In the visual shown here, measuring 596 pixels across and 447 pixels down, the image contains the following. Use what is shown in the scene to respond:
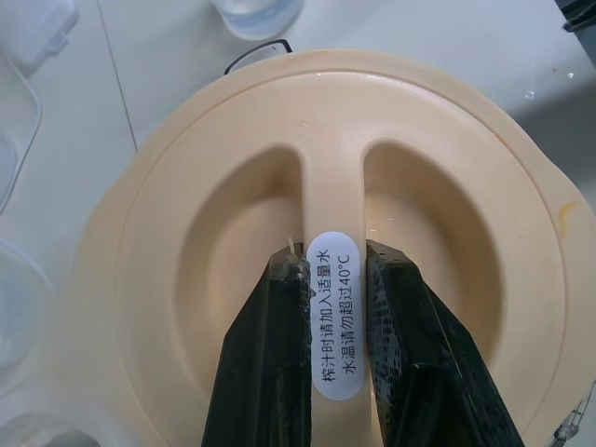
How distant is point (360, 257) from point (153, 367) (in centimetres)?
6.2

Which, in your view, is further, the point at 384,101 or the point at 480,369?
the point at 384,101

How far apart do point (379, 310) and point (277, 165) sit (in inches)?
1.99

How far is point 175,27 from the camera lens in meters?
0.360

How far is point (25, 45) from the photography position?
375 millimetres

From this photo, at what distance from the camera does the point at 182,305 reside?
4.03 inches

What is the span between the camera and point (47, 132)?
0.380 m

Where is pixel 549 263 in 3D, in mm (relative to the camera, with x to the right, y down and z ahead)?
(68, 10, 97)

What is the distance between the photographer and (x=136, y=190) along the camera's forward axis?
0.104m

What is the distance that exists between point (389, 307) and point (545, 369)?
55mm

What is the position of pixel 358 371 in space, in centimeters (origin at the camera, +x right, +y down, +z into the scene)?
(1.5, 3.6, 8.8)

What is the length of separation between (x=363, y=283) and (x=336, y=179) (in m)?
0.028

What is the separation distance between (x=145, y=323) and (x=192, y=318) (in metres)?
0.013

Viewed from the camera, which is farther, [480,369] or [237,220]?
[237,220]

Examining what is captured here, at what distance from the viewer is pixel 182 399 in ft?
0.316

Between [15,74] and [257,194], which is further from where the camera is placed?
[15,74]

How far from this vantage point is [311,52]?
0.351 feet

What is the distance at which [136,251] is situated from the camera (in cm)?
10.1

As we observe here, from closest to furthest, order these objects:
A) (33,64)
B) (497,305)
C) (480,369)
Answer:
(480,369), (497,305), (33,64)

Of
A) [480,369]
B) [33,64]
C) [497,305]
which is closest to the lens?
[480,369]

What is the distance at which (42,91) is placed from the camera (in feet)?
1.279

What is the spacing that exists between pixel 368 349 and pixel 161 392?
0.056 meters

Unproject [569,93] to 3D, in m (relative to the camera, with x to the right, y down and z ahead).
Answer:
(0.197, -0.094, 0.262)
